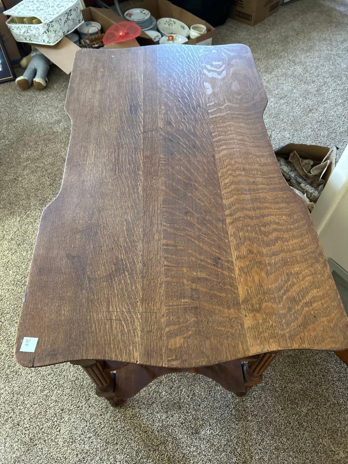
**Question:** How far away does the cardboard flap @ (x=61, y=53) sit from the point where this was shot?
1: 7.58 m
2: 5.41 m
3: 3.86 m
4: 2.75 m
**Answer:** 4: 2.75 m

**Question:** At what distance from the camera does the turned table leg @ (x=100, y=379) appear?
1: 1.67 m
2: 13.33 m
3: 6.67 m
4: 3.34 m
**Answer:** 1: 1.67 m

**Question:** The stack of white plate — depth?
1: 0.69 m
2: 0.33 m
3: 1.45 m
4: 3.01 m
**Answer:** 4: 3.01 m

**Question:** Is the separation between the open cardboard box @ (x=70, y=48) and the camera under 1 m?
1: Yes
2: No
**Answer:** 2: No

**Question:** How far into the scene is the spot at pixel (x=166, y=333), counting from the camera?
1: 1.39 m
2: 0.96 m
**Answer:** 1: 1.39 m

